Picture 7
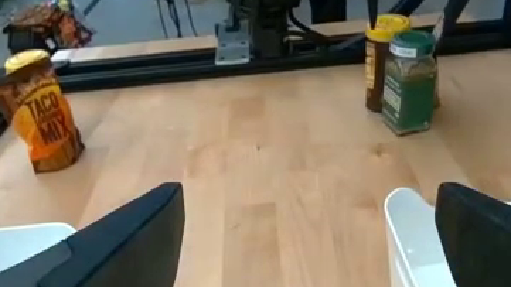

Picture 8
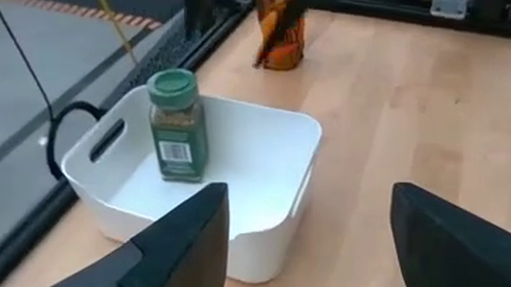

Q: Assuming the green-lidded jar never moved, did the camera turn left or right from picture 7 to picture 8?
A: Right.
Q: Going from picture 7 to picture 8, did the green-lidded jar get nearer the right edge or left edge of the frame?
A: Left edge.
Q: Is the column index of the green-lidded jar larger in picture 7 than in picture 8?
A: Yes.
